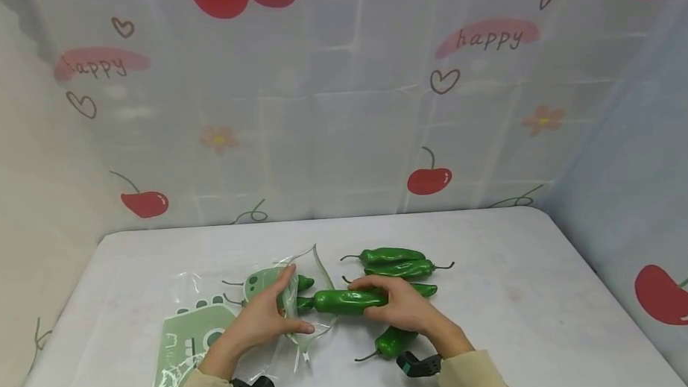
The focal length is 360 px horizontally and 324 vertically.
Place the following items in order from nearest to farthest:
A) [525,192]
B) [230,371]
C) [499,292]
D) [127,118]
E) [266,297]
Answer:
[230,371] < [266,297] < [127,118] < [499,292] < [525,192]

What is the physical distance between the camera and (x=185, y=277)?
669 mm

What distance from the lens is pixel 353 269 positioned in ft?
2.25

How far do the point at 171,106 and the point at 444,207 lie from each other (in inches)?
24.29

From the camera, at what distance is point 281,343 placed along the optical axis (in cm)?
53.8

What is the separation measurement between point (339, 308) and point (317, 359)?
9.6cm

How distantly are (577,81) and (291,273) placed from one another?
60.5cm

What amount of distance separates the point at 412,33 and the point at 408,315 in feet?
1.51

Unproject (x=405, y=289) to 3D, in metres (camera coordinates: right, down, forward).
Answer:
(0.092, 0.163, 0.544)

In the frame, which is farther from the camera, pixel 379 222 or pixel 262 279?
pixel 379 222

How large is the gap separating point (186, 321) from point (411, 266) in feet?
1.35

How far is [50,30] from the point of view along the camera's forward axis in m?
0.48

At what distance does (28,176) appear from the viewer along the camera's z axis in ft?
1.91

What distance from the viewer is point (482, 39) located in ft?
1.90

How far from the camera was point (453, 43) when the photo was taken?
57.6 centimetres

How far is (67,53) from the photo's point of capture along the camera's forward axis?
1.663 ft

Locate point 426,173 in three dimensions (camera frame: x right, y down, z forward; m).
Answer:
(0.171, -0.046, 0.764)

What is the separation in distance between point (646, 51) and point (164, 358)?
94.3cm

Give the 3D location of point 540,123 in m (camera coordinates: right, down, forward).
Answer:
(0.367, -0.144, 0.705)

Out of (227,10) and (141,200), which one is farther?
(141,200)

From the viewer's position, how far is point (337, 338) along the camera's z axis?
0.59m

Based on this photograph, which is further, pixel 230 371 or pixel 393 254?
pixel 393 254

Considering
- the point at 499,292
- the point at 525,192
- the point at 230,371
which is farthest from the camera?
the point at 525,192
